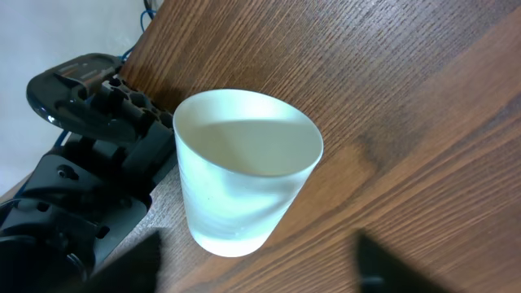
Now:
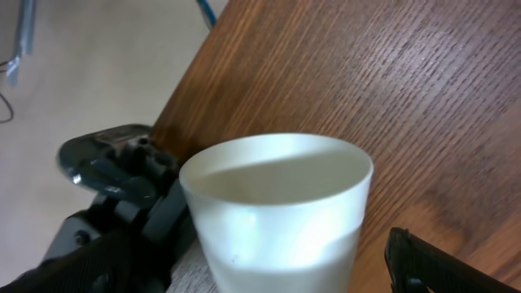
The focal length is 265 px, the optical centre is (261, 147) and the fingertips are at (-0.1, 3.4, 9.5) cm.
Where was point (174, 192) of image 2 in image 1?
[153, 132]
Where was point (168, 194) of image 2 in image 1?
[147, 134]
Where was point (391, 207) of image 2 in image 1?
[331, 147]
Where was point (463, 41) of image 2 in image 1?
[411, 17]
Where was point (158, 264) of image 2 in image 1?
[140, 190]
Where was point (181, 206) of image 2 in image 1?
[161, 144]
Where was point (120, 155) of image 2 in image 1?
[90, 93]
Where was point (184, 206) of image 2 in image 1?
[163, 144]
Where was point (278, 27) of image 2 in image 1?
out of view
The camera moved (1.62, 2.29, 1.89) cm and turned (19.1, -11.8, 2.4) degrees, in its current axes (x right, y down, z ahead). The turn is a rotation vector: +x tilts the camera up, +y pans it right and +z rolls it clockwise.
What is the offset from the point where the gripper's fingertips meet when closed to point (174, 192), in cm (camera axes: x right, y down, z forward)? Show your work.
Match in image 1: (153, 132)
Lens distortion: small
Without the rotation = (153, 132) rotated by (-19.1, 11.8, -2.4) degrees = (211, 224)
Parallax in x = 211 - 174 = 37 px
Pixels from centre = 211 - 261 = -50 px
Depth = (focal length × move right - pixels from centre × move ahead) / parallax = (265 × 1.62 - (-50) × 1.89) / 37 = (429.3 - (-94.5)) / 37 = 523.8 / 37 = 14.2 cm
Right of the camera = (x - centre x) × depth / focal length = (174 - 261) × 14.2 / 265 = -4.7 cm
Down from the camera = (y - centre y) × depth / focal length = (192 - 147) × 14.2 / 265 = 2.4 cm
From the fingertips = (right, down, depth) - fingertips = (-4.7, 2.4, 14.2) - (-0.1, 3.4, 9.5) = (-4.6, -1.0, 4.7) cm
Between the fingers? no
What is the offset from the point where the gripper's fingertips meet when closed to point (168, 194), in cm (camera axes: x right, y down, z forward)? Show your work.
Match in image 1: (147, 134)
Lens distortion: small
Without the rotation = (147, 134) rotated by (-19.1, 11.8, -2.4) degrees = (206, 226)
Parallax in x = 206 - 168 = 38 px
Pixels from centre = 206 - 261 = -55 px
Depth = (focal length × move right - pixels from centre × move ahead) / parallax = (265 × 1.62 - (-55) × 1.89) / 38 = (429.3 - (-103.95)) / 38 = 533.25 / 38 = 14.0 cm
Right of the camera = (x - centre x) × depth / focal length = (168 - 261) × 14.0 / 265 = -4.9 cm
Down from the camera = (y - centre y) × depth / focal length = (194 - 147) × 14.0 / 265 = 2.5 cm
From the fingertips = (right, down, depth) - fingertips = (-4.9, 2.5, 14.0) - (-0.1, 3.4, 9.5) = (-4.8, -0.9, 4.5) cm
Between the fingers? no
